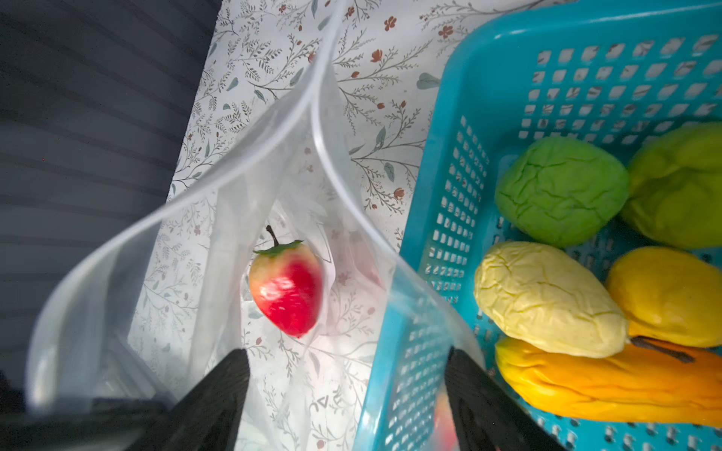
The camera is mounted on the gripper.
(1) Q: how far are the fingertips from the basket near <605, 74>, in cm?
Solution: 20.8 cm
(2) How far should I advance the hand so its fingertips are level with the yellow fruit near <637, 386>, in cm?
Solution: 2.5 cm
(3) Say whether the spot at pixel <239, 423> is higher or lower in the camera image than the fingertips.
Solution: lower
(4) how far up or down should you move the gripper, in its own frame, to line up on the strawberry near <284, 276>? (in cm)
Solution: down: 4.1 cm
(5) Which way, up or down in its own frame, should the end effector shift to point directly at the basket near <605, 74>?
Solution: up
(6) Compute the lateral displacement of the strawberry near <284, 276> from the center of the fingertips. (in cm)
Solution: left: 4.8 cm
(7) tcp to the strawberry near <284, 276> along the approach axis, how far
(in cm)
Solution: 9.9 cm
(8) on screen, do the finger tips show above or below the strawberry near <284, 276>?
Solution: below
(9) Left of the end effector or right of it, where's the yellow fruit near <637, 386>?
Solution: right
